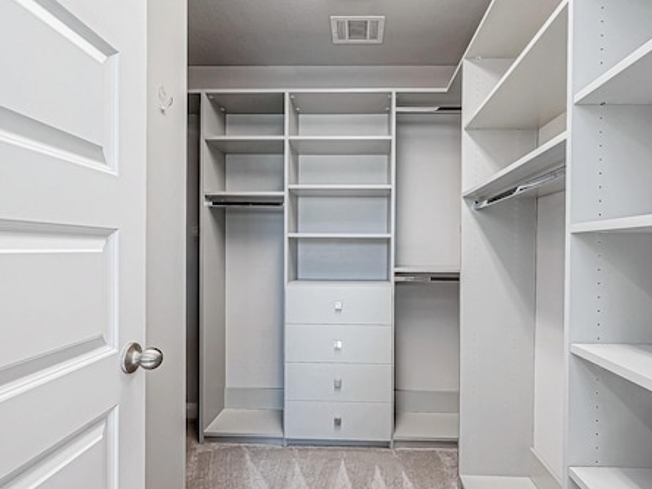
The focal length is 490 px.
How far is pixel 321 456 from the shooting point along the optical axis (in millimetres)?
2706

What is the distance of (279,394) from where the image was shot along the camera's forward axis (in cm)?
333

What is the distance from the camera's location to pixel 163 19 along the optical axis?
63.7 inches

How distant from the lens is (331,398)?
2.81 meters

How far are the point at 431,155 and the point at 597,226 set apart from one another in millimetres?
2245

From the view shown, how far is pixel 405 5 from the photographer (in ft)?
7.96

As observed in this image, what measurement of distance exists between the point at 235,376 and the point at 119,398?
2515 millimetres

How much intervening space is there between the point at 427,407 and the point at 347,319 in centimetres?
92

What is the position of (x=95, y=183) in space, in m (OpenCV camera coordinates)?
(-0.38, -0.10, 0.84)

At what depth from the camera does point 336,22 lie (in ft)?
8.58

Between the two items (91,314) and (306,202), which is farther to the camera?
(306,202)

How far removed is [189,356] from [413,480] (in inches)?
67.5

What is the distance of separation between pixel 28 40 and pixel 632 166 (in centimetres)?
121

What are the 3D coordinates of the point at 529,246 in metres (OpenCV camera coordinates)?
(0.99, 0.01, 2.35)

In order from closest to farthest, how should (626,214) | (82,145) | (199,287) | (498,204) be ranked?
1. (82,145)
2. (626,214)
3. (498,204)
4. (199,287)

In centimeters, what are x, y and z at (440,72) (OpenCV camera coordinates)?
(74, -111, 318)

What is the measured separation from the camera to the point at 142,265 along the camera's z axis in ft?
3.37

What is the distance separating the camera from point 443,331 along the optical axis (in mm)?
3200

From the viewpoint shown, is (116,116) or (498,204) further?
(498,204)

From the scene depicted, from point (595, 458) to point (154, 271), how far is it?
1.30 m

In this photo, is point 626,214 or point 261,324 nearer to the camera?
point 626,214

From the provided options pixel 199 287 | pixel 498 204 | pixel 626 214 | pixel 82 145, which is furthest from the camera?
pixel 199 287

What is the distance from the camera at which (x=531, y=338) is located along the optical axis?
2.36m
